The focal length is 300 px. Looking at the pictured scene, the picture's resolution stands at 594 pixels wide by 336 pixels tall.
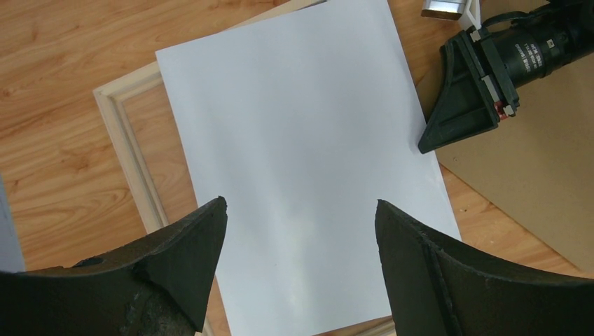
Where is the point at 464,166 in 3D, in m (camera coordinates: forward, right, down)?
(0.379, 0.205, -0.005)

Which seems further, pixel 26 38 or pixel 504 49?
pixel 26 38

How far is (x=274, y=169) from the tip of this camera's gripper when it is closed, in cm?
24.3

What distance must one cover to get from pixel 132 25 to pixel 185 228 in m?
0.424

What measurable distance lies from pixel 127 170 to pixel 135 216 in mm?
61

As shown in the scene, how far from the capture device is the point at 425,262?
0.090 m

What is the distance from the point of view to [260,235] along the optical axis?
38.4cm

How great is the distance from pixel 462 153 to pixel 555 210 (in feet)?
0.426

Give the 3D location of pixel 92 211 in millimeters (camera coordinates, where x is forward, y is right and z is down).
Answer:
(394, -277, 54)

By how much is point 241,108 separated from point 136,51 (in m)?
0.166

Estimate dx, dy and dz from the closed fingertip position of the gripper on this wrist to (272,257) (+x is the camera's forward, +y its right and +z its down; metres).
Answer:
(0.232, -0.036, 0.092)

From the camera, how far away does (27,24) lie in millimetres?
413

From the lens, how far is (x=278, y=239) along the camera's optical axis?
0.383 metres

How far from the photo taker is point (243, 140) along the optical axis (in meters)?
0.393

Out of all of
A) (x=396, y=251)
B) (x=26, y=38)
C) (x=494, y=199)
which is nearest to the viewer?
(x=396, y=251)

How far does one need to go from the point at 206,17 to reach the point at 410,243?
41.8 cm

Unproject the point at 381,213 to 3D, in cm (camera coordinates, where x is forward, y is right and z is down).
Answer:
(13.8, 3.6, 2.0)

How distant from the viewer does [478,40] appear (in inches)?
11.41

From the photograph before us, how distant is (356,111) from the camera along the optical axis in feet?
1.282

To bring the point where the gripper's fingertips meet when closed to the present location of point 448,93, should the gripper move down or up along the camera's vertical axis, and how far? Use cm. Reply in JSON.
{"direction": "up", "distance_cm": 9.9}

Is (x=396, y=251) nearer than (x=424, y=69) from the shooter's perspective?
Yes

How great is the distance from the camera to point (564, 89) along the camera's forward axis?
1.205 ft

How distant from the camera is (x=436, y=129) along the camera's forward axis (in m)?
0.332

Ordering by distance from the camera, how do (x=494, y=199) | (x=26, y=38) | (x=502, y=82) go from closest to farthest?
(x=502, y=82) → (x=494, y=199) → (x=26, y=38)

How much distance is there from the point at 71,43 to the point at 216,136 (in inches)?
9.61

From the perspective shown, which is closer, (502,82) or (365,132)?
(502,82)

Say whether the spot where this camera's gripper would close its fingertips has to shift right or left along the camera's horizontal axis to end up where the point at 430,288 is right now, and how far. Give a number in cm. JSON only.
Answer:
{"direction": "right", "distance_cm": 3.8}
